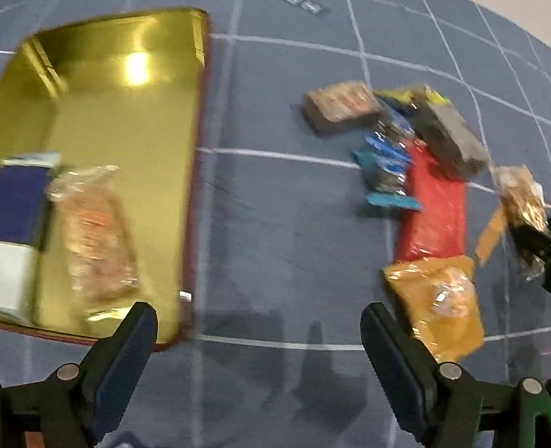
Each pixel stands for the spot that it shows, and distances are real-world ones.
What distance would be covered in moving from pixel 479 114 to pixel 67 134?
387 mm

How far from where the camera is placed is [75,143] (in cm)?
20.6

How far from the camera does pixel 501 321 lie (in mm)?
205

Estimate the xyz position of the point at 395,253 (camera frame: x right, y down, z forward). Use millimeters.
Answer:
(83, 21, 210)

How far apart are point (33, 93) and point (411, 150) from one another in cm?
33.3

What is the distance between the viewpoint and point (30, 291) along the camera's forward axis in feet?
0.533

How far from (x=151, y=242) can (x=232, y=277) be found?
0.057 metres

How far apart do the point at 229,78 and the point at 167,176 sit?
10.1 centimetres

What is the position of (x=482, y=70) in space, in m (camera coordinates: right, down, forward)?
(0.259, -0.187, 0.298)

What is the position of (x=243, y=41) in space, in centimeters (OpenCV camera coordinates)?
(-2.7, -16.7, 25.7)

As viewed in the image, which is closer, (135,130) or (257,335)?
(257,335)

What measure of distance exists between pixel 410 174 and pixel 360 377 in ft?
0.482

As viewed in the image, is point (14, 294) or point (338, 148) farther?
point (338, 148)

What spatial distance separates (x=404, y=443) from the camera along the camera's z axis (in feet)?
0.544

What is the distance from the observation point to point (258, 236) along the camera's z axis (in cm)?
20.3

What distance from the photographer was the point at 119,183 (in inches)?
7.93

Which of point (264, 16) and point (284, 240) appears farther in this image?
point (264, 16)

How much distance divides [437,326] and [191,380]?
15.5cm

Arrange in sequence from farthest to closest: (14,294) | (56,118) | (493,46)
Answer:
(493,46)
(56,118)
(14,294)

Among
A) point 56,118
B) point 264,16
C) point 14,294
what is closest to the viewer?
point 14,294

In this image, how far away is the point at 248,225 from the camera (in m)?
0.204

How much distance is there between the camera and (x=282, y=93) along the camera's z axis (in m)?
0.241

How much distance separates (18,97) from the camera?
7.52 inches
